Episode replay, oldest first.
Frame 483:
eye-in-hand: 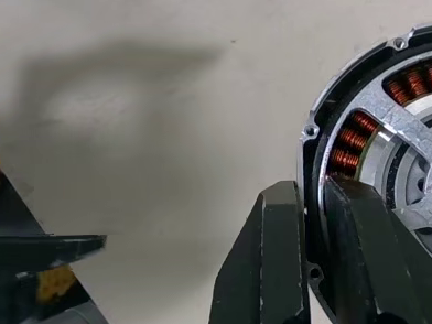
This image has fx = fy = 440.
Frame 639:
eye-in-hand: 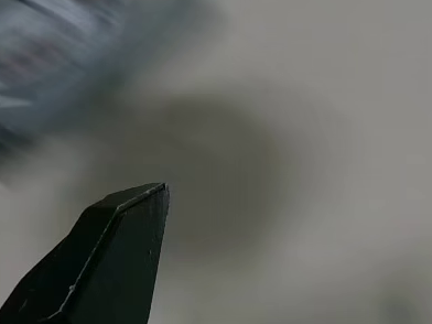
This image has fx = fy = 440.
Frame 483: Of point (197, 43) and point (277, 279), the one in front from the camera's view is point (277, 279).
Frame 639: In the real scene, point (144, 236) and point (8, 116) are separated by 3 inches, point to point.
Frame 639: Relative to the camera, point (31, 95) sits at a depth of 6 inches.
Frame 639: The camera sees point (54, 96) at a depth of 6 inches.
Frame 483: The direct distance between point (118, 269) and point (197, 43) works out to 3 inches.
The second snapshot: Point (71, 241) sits 3 inches from the camera.
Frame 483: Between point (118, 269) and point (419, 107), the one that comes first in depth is point (419, 107).
